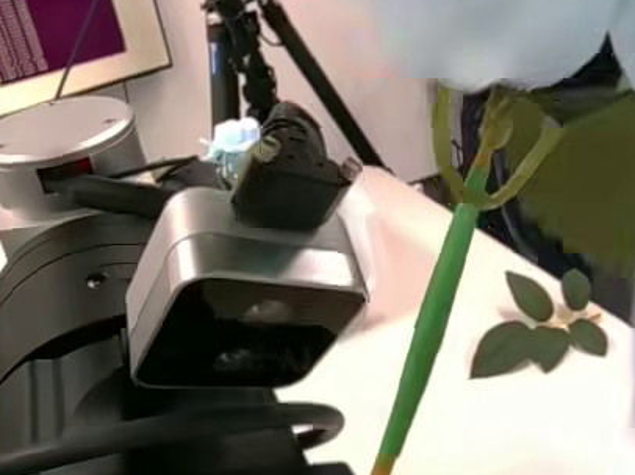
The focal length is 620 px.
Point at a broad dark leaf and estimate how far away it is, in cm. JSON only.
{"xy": [532, 299], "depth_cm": 58.6}
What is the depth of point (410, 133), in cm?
246.5
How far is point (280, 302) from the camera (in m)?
0.129
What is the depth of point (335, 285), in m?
0.131
